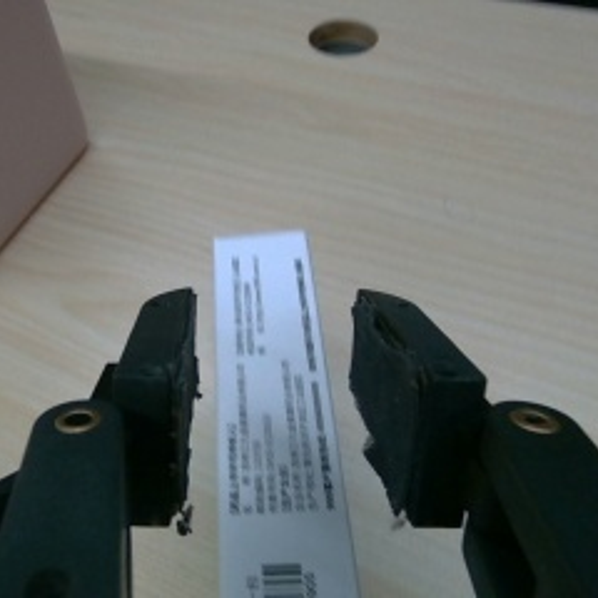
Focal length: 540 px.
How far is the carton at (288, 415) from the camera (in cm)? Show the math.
True size ~ 2.7 cm
Opposite edges: (218, 417), (332, 414)
Size in pixels = sqrt((332 - 218)**2 + (417 - 414)**2) = 114 px
Distance from the camera = focal length * true size / size in pixels = 540 * 2.7 / 114 = 12.8 cm
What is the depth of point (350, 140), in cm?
32.5
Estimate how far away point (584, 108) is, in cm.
32.4
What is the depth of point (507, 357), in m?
0.234
